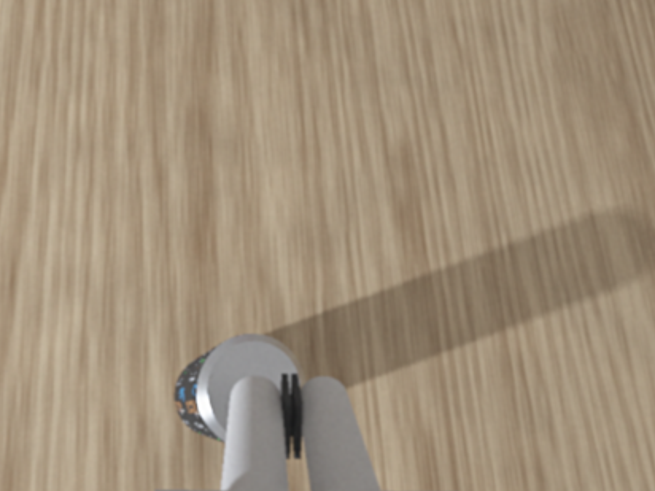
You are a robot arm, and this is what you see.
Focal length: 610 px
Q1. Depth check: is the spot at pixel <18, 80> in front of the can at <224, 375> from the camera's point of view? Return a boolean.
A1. False

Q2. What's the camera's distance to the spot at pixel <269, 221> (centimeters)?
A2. Somewhere near 45.0 cm.

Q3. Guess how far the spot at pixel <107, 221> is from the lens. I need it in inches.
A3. It's about 16.2 in away.

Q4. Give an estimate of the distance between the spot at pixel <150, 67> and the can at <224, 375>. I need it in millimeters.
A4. Roughly 274 mm.

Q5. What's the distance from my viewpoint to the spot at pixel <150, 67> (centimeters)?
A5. I'd say 45.0 cm.

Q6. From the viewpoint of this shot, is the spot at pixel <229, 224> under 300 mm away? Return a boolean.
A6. False

